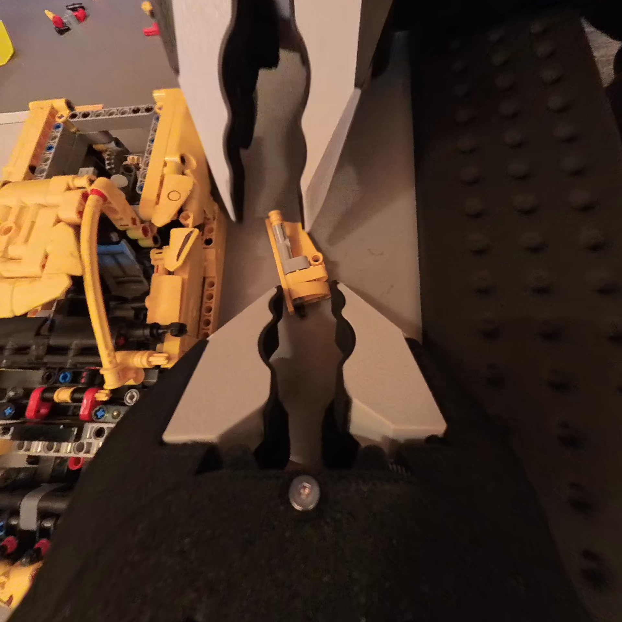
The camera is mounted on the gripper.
The camera is separated from the point at (120,399) by 13 cm.
Along the camera's viewing axis, the point at (123,486) is 5 cm out.
In camera coordinates, the point at (608,195) has a depth of 13 cm.
Between the point at (464,617) and the point at (11,131), the one lying at greater depth is the point at (11,131).
Measured from the camera, the farther of the point at (29,100) and the point at (448,242) is the point at (29,100).
The real-world distance between the point at (448,242) and the point at (11,131) is approximately 36 cm.
The vector from the point at (29,100) to the point at (123,486) has a length of 36 cm.
